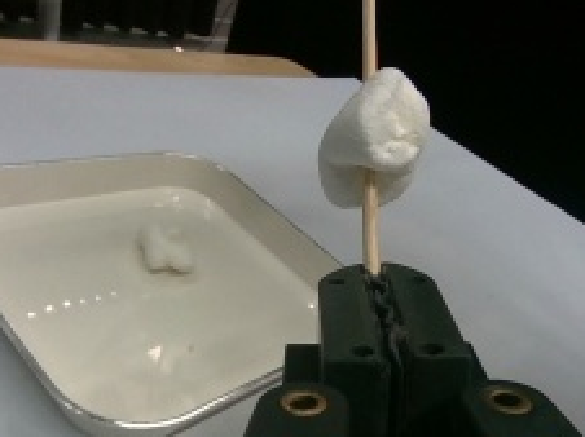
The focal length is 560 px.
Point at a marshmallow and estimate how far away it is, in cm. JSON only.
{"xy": [374, 140], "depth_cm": 14.8}
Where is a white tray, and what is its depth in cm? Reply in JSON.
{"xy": [148, 345], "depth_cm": 21.7}
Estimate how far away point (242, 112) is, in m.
0.438
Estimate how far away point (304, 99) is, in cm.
50.9
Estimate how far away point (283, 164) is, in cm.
39.0
